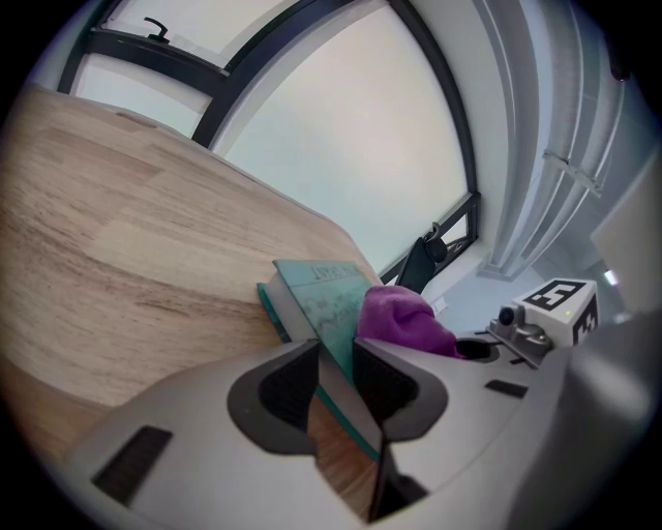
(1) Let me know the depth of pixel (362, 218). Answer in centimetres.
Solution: approx. 99.9 cm
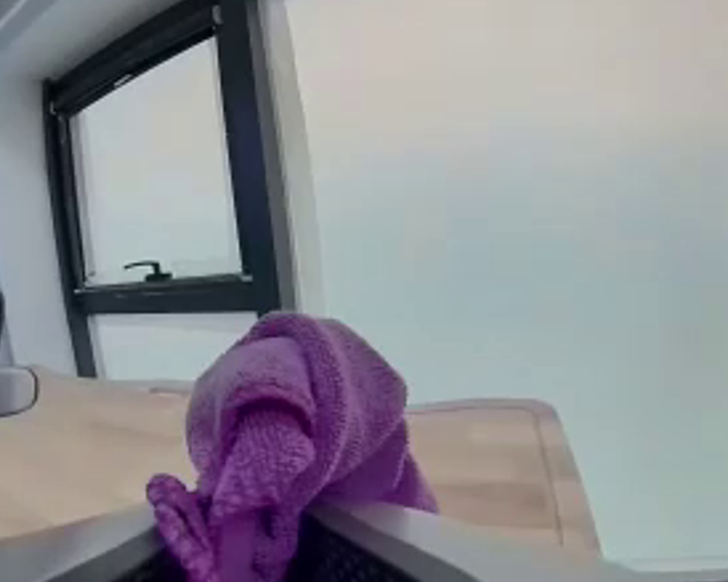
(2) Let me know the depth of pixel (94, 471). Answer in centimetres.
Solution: approx. 42.5 cm
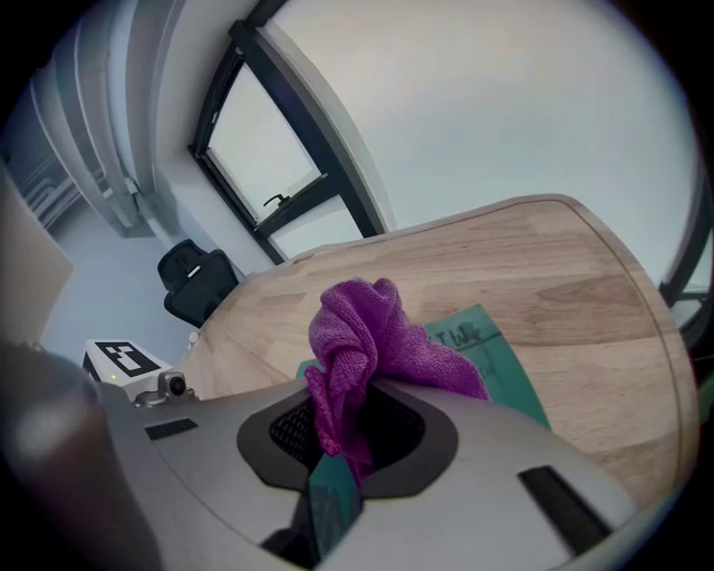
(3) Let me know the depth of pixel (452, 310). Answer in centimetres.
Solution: approx. 15.6 cm
